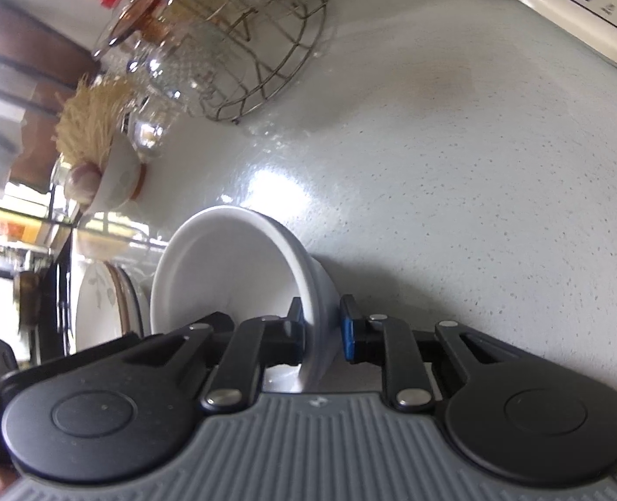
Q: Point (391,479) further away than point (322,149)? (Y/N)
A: N
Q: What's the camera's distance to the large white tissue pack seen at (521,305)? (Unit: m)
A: No large white tissue pack in this image
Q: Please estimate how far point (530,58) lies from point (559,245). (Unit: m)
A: Approx. 0.110 metres
